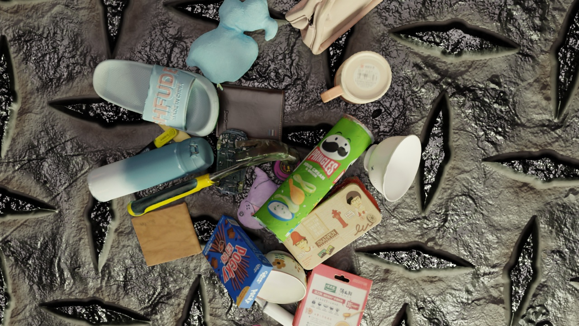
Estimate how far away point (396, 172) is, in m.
0.682
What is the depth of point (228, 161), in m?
0.730
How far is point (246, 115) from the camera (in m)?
0.734
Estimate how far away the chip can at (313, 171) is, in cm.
70.1
